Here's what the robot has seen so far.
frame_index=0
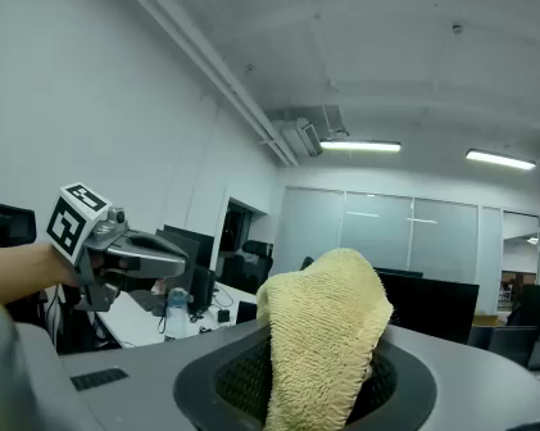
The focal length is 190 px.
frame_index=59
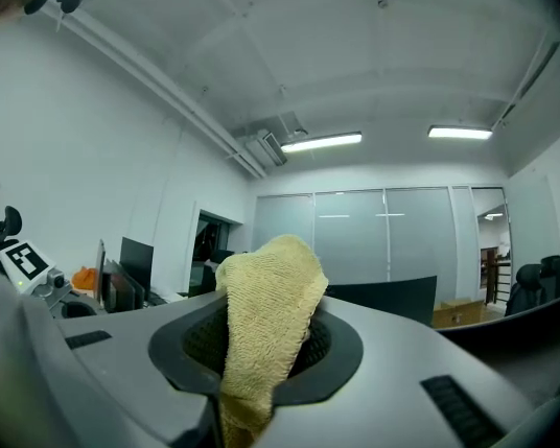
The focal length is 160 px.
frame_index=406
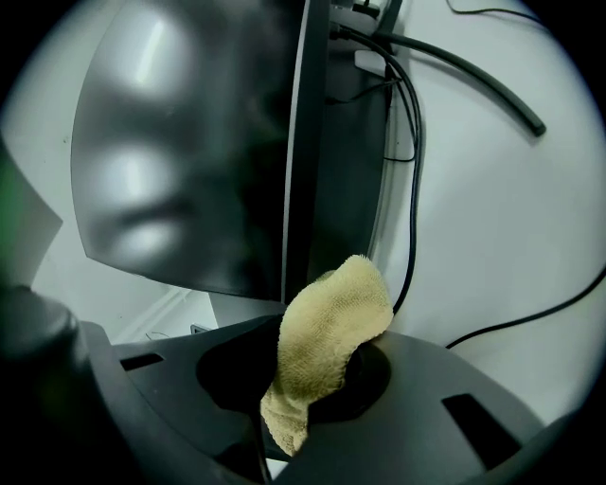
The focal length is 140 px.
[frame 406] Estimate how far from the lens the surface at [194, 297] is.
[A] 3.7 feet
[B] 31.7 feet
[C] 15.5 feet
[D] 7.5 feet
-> D
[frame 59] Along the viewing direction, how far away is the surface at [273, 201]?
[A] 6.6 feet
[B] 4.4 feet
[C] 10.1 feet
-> C
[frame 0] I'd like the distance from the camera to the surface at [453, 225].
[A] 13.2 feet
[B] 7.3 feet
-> B
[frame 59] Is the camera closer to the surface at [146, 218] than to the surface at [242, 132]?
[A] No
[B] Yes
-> B
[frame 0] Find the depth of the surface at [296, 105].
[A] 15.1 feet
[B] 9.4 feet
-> B
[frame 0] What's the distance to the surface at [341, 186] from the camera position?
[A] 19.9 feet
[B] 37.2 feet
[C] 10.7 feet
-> C
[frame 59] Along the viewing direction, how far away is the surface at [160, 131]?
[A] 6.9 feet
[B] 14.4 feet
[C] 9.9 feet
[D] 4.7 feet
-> D
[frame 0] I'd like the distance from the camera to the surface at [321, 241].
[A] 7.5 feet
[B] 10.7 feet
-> B
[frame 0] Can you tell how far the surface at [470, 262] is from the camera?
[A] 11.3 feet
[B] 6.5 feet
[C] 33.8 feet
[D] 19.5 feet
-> B
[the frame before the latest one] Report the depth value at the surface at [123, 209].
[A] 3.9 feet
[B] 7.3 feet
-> A
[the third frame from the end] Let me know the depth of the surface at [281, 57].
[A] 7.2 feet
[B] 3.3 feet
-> A
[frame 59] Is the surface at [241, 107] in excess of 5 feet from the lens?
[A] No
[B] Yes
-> B
